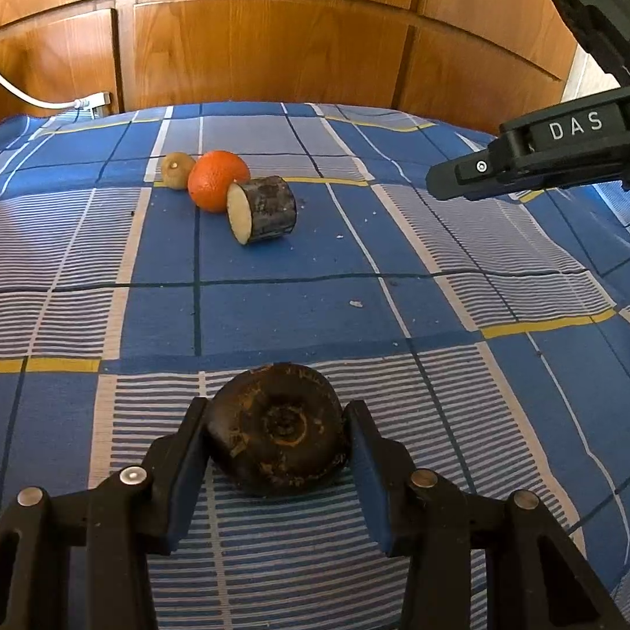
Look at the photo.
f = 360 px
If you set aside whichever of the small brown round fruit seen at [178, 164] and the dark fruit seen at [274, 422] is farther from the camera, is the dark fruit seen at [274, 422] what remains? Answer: Yes.
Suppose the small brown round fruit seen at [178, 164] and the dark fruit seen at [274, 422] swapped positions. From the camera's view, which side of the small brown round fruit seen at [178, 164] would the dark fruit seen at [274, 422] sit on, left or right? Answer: Left.
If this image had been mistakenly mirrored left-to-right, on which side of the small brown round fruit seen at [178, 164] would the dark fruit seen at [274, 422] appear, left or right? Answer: Left.
